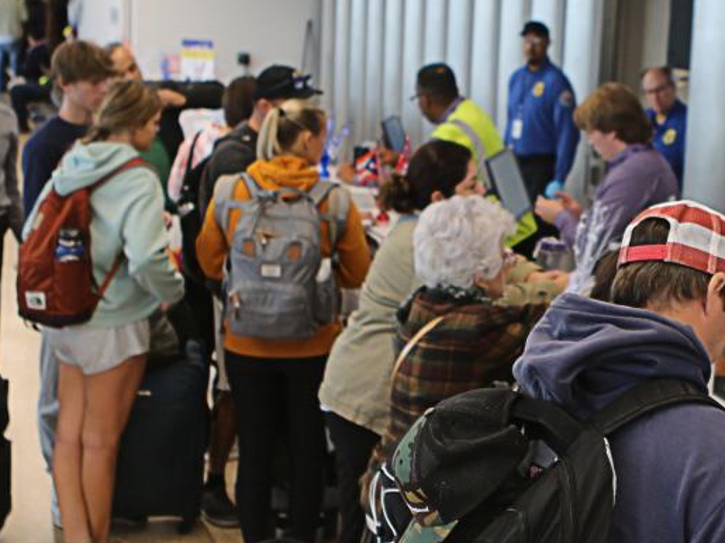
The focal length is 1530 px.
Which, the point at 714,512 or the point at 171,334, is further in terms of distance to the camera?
the point at 171,334

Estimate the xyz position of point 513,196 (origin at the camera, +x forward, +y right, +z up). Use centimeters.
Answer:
(683, 67, 34)

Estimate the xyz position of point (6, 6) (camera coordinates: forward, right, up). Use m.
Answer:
(27.14, -5.98, 4.49)

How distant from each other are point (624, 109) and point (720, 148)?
219cm

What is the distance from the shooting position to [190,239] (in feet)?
22.9

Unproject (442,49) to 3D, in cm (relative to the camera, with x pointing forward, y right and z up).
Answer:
(1451, 76, 209)

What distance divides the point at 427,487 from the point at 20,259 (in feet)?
11.2

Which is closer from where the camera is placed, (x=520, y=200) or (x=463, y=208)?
(x=463, y=208)

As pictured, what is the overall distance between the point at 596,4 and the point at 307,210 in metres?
6.49

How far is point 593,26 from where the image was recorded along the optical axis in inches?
442

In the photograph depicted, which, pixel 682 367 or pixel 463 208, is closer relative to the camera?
pixel 682 367

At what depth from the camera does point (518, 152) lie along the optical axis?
11053mm

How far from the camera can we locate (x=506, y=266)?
13.6 feet

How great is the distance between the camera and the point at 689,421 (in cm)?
214

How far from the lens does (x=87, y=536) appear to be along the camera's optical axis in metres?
5.71

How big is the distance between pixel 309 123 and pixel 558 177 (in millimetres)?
5797

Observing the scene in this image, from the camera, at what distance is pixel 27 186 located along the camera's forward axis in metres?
7.13

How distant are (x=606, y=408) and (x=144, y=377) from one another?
4012mm

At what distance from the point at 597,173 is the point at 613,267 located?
347 inches

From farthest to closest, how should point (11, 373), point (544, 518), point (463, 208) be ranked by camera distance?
point (11, 373) → point (463, 208) → point (544, 518)

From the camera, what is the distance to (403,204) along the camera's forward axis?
17.0 ft

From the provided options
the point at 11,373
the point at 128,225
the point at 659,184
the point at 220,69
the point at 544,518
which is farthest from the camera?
the point at 220,69

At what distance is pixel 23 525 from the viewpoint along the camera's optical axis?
6315 mm
